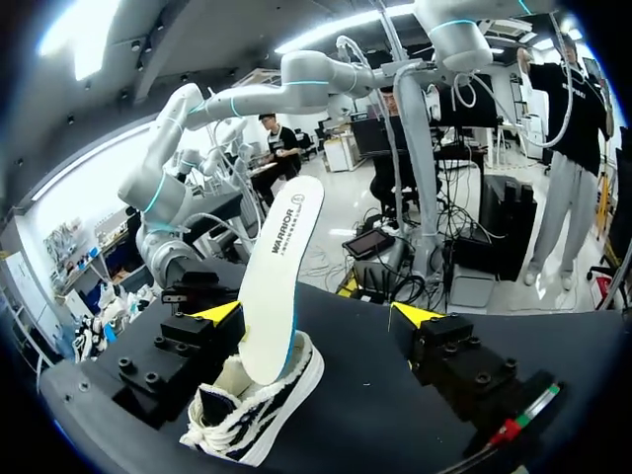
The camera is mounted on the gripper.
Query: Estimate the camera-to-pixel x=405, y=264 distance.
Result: 117.6 cm
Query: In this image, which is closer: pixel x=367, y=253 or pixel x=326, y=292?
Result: pixel x=326, y=292
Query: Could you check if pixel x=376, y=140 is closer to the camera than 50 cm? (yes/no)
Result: no
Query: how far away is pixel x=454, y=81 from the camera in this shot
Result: 42.8 cm
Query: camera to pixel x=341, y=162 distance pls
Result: 397.3 cm
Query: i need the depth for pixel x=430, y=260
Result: 102.6 cm
